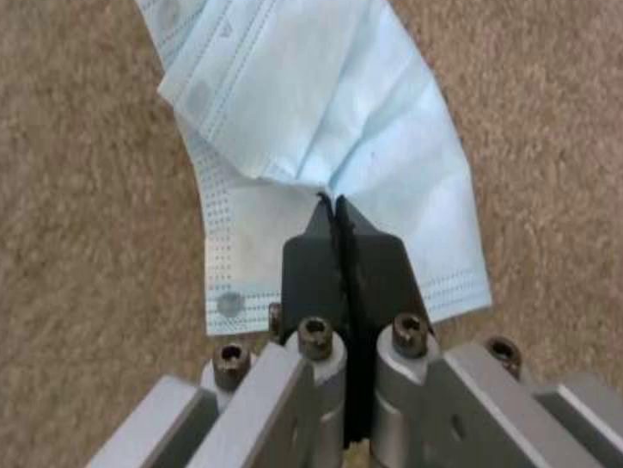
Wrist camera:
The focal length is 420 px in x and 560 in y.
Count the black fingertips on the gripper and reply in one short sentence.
There are two black fingertips.
pixel column 5, row 46 vs pixel column 425, row 20, which is further away
Use a full sentence.
Between pixel column 5, row 46 and pixel column 425, row 20, the greater distance from the camera belongs to pixel column 425, row 20.
camera to pixel column 185, row 15 distance pls
Use a full sentence.
The range from the camera to pixel column 185, row 15 is 0.147 m.
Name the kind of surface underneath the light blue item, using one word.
Carpet
Work out how far the light blue face mask at pixel column 315, row 116 is from the camera's viewpoint. Use a full sentence.
From the lens, the light blue face mask at pixel column 315, row 116 is about 0.151 m away.
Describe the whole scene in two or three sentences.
A gripper with black fingertips and silver-grey metal parts is pinching a crumpled light blue disposable face mask. The mask is folded over itself and lies on a brown carpet-like surface.
